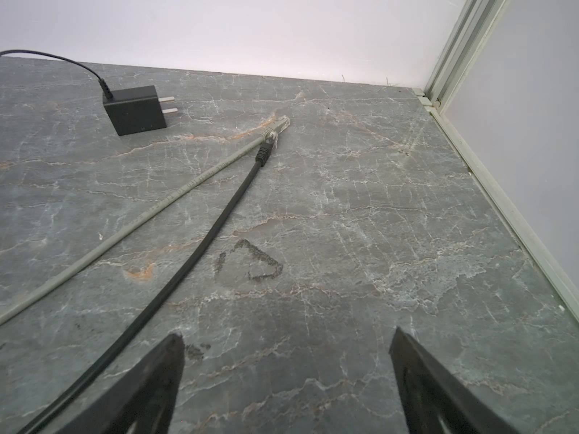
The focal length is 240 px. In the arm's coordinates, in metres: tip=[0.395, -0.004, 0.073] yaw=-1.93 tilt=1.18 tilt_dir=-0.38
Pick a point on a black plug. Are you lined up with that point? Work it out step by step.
Black plug: pixel (263, 152)
Going straight down, the gripper lands at: (280, 376)
Gap right in the image ≈ -0.021 m
Gap up in the image ≈ 0.180 m
Image right, in the arm's axes = (cos(yaw), sin(yaw)) = (cos(-1.93), sin(-1.93)) = (-0.352, -0.936)
Image up, in the arm's axes = (-sin(yaw), cos(yaw)) = (0.936, -0.352)
Move = gap right × image right + gap up × image up = -0.021 × (-0.352, -0.936) + 0.180 × (0.936, -0.352) = (0.176, -0.044) m
Target = tip + move = (0.395, -0.004) + (0.176, -0.044) = (0.571, -0.048) m
Distance to move = √(0.176² + (-0.044)²) = 0.181 m
Lined up (within 0.02 m)? 0.181 ≥ 0.02, so no
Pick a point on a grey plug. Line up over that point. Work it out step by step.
Grey plug: pixel (277, 127)
Going straight down, the gripper lands at: (280, 376)
Gap right in the image ≈ -0.007 m
Gap up in the image ≈ 0.233 m
Image right, in the arm's axes = (cos(yaw), sin(yaw)) = (cos(-1.93), sin(-1.93)) = (-0.352, -0.936)
Image up, in the arm's axes = (-sin(yaw), cos(yaw)) = (0.936, -0.352)
Move = gap right × image right + gap up × image up = -0.007 × (-0.352, -0.936) + 0.233 × (0.936, -0.352) = (0.221, -0.075) m
Target = tip + move = (0.395, -0.004) + (0.221, -0.075) = (0.616, -0.079) m
Distance to move = √(0.221² + (-0.075)²) = 0.233 m
Lined up before the move (within 0.02 m)? 0.233 ≥ 0.02, so no
